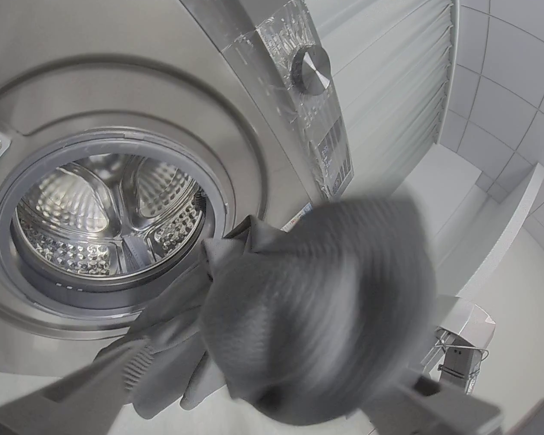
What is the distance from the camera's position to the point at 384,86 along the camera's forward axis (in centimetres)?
118.5

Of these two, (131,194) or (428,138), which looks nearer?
(131,194)

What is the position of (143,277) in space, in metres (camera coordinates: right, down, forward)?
(-0.244, 0.115, 0.375)

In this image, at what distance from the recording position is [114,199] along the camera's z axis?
46.8cm

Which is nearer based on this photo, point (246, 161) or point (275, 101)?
point (275, 101)

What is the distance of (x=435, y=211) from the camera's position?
7.593ft

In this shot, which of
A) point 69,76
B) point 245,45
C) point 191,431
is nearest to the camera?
point 69,76

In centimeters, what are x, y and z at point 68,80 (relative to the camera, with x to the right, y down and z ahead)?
(-15.8, -11.5, 11.7)

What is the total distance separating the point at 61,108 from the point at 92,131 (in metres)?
0.036

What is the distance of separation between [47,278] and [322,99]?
48.9 cm

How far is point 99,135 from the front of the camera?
158mm

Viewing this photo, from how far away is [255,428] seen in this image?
66.4cm

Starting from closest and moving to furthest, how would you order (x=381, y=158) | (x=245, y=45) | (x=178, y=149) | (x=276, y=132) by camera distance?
(x=245, y=45)
(x=178, y=149)
(x=276, y=132)
(x=381, y=158)

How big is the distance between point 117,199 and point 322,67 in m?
0.520

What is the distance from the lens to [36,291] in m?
0.191

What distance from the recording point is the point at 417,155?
7.836 ft

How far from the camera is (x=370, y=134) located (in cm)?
141.4

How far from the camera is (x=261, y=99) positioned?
23.0 cm

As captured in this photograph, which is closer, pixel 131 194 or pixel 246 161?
pixel 246 161

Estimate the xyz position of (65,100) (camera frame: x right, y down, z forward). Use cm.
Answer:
(-16.6, -10.2, 12.5)

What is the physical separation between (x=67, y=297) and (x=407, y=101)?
6.843 ft

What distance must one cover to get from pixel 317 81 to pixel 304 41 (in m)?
0.048
